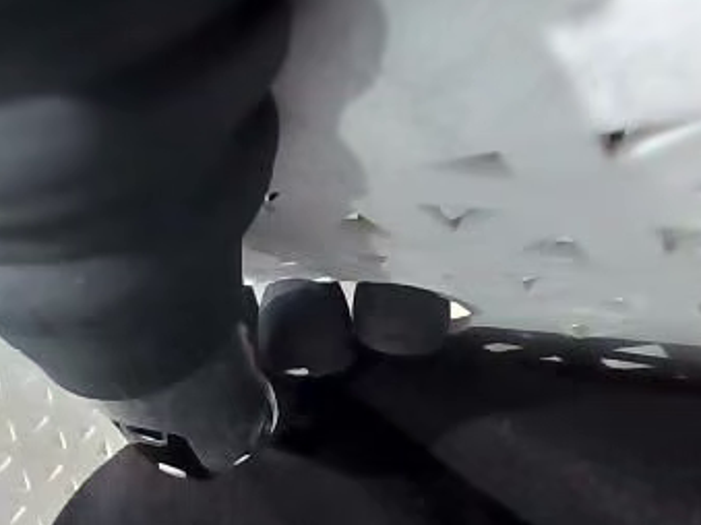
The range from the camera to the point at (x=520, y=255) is 9.2 centimetres.
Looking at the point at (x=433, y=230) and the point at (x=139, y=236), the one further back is the point at (x=433, y=230).
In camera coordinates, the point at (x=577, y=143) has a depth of 6.7 centimetres.
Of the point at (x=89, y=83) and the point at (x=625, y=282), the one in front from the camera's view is the point at (x=89, y=83).
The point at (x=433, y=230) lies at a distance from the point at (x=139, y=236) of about 4.3 centimetres.
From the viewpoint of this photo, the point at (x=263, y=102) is 6.3 centimetres away.
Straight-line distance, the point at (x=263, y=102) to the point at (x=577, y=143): 3.3 centimetres.
